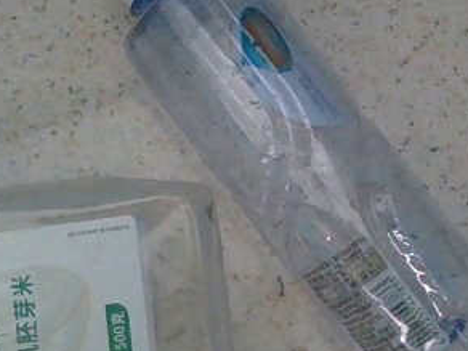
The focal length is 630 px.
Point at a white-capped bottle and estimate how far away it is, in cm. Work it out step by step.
Position in the image: (318, 180)
Opposite edges: (236, 197), (354, 106)
Apparent size = sqrt((354 - 236)^2 + (197 - 106)^2) = 149 px
Physical size ≈ 5.0 cm
Distance from the camera = focal length * physical size / apparent size = 630 * 5.0 / 149 = 21.1 cm
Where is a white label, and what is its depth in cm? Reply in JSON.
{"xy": [37, 310], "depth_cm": 18.0}
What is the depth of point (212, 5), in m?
0.207
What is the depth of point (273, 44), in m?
0.210
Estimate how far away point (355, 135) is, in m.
0.206
